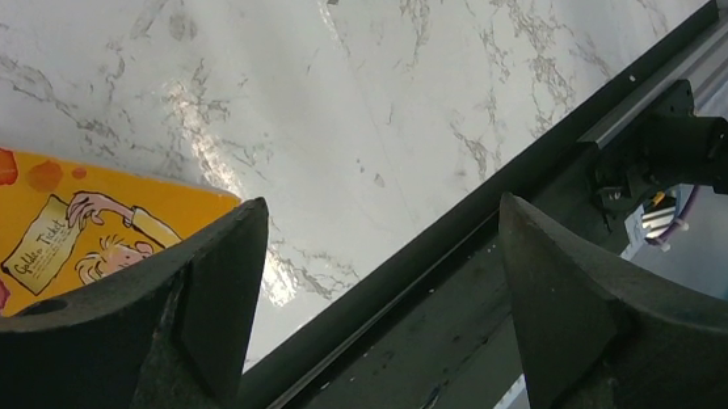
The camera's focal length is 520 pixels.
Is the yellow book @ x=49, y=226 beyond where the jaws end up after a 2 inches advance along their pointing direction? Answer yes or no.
no

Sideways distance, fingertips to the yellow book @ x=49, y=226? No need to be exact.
0.12 metres left to line up with the yellow book @ x=49, y=226.

